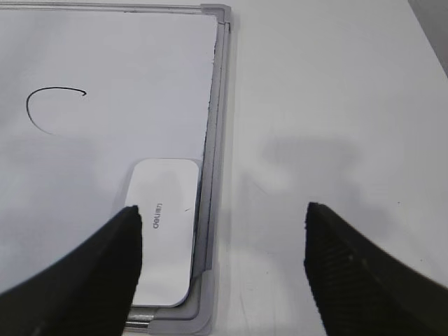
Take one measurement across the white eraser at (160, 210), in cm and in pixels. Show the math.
Actual size ≈ 13.0 cm
Edges: (153, 305), (164, 159)
Apparent size = √((164 − 153)² + (305 − 159)²) = 146 px
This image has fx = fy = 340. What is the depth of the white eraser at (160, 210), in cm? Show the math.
Distance = focal length × actual size / apparent size = 340 × 13.0 / 146 = 30.3 cm
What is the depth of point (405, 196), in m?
0.345
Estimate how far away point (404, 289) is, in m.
0.071
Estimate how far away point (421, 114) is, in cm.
41.0
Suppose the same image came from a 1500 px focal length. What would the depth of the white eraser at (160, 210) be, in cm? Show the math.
Distance = focal length × actual size / apparent size = 1500 × 13.0 / 146 = 133.6 cm
